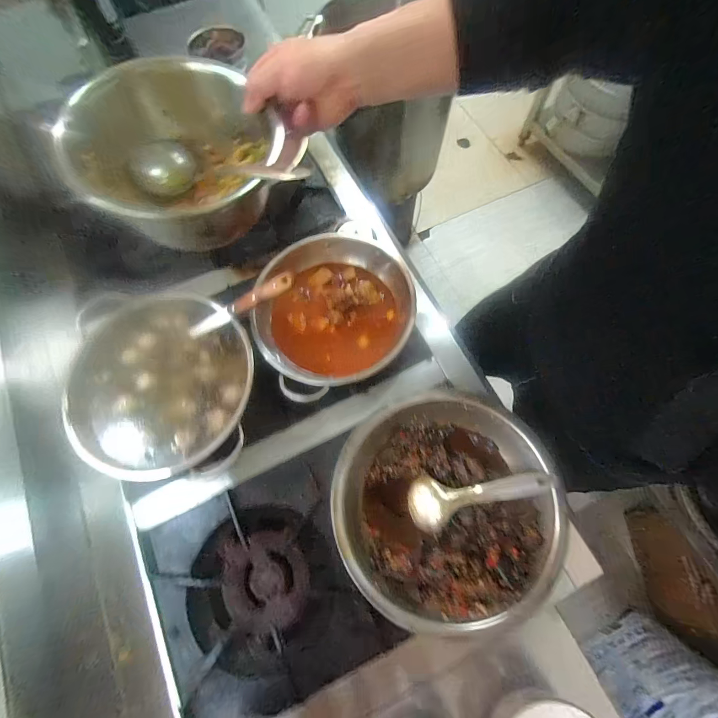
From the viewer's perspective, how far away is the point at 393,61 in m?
0.373

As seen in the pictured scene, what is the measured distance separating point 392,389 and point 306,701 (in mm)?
445

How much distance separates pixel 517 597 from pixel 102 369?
0.693 m

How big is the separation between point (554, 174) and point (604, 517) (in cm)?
152.1

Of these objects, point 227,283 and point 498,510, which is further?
point 227,283

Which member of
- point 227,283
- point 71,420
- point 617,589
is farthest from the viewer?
point 617,589

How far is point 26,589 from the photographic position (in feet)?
1.765

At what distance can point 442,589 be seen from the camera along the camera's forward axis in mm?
473

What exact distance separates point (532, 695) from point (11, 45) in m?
1.176

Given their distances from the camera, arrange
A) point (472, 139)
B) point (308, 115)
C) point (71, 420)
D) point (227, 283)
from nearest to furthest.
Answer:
point (308, 115)
point (71, 420)
point (227, 283)
point (472, 139)

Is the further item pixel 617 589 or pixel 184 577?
pixel 617 589

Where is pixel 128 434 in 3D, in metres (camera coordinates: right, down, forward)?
(-0.348, 0.114, 0.555)

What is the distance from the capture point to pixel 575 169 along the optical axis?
1.653m

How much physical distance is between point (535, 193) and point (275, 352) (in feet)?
5.273

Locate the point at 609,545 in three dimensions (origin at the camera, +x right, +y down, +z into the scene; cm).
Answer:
(85.2, 63.5, 124.8)

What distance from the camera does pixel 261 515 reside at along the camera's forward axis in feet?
1.936

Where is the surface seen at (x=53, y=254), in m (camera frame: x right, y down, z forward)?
(-0.616, -0.210, 0.739)

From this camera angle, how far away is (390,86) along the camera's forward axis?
388 mm

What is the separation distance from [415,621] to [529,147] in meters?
2.077

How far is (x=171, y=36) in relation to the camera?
93.9 cm

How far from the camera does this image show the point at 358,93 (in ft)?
1.267

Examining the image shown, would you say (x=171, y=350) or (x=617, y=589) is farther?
(x=617, y=589)

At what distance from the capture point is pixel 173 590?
53.4 cm
